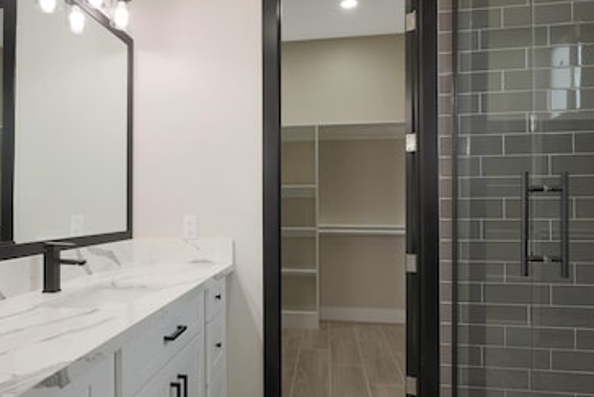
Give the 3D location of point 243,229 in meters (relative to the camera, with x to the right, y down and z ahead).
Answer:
(-0.28, 0.16, 2.24)

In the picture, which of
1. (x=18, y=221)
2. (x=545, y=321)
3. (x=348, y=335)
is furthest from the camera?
(x=348, y=335)

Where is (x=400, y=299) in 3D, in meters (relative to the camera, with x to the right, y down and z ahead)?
(0.95, 0.96, 4.27)

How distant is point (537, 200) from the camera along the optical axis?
1748mm

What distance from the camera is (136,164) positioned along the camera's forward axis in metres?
2.29

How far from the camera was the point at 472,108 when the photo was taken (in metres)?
2.12

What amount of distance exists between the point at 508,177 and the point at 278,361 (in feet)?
4.44

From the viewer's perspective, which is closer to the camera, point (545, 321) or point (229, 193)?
point (545, 321)

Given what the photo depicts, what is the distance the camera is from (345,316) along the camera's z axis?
14.2ft

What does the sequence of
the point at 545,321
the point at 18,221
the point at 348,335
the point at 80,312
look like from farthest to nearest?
1. the point at 348,335
2. the point at 545,321
3. the point at 18,221
4. the point at 80,312

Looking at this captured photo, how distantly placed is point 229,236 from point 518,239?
1.28 m

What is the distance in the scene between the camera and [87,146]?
1.87 m

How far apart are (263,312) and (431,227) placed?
3.01ft

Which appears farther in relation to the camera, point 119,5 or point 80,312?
point 119,5

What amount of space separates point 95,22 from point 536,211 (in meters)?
2.00

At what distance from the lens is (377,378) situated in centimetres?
300

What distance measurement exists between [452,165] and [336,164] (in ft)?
7.22

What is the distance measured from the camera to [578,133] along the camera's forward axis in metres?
1.77

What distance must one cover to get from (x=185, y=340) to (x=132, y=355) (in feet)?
1.47

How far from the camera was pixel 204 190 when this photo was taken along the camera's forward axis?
7.42 feet

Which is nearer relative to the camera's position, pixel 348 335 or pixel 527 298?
pixel 527 298

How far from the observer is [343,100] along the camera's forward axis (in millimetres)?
4165

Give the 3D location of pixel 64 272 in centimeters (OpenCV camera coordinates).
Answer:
(-94, 30, 168)
